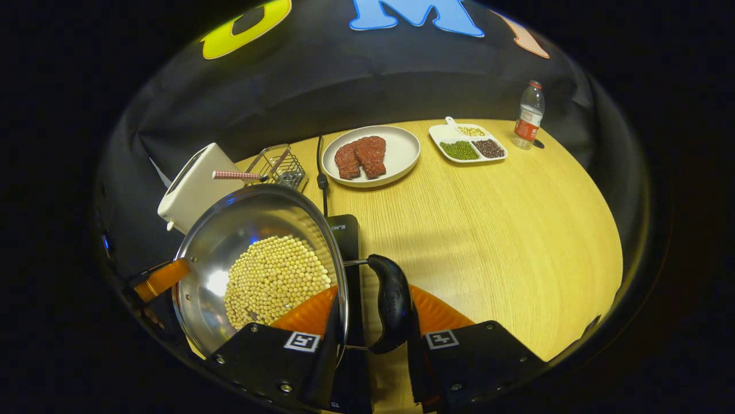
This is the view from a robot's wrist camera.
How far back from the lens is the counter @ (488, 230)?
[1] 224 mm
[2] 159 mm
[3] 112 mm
1
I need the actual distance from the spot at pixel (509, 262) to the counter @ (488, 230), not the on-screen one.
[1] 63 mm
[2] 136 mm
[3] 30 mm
1
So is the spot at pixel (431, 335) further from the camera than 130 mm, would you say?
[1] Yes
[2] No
2
